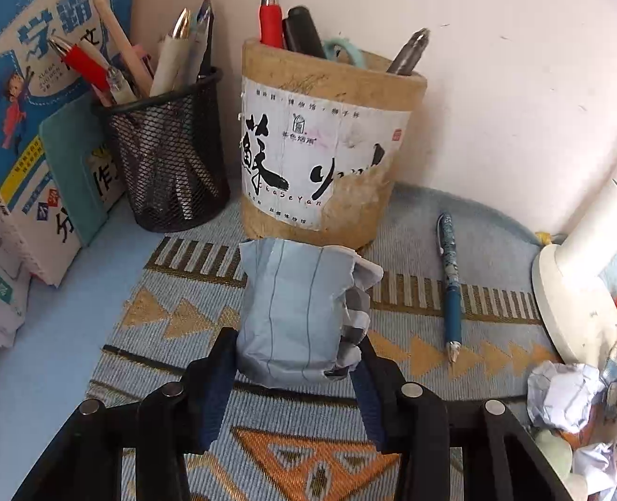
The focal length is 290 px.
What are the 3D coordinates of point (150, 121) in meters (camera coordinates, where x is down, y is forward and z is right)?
(-0.073, 0.133, -0.087)

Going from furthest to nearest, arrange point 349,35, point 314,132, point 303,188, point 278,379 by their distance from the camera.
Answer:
point 349,35, point 303,188, point 314,132, point 278,379

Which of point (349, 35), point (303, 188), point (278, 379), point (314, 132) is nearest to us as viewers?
point (278, 379)

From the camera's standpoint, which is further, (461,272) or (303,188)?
(461,272)

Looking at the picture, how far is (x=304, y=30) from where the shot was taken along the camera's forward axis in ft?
0.330

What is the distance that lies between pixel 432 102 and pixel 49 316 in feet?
1.002

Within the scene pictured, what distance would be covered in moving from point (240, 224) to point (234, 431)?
13.5 centimetres

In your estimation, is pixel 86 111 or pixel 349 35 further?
pixel 349 35

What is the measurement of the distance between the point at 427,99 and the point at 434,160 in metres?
0.054

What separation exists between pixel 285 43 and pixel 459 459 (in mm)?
224

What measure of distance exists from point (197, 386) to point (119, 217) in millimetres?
177

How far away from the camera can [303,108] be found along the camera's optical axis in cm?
10.9

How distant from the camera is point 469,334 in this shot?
16.1 cm

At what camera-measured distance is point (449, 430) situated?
0.205 ft

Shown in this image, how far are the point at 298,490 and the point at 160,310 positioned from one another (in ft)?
0.392

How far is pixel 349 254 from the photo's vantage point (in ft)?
0.314

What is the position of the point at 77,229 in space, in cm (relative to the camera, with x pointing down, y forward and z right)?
(-1.7, 15.4, -15.9)

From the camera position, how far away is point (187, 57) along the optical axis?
116 millimetres

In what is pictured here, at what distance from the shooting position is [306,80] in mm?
101

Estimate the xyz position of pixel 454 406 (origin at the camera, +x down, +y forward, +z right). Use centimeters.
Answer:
(4.6, 6.9, 4.4)

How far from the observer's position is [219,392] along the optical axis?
81 mm

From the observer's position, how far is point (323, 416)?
0.397 ft

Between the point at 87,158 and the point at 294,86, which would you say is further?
the point at 87,158
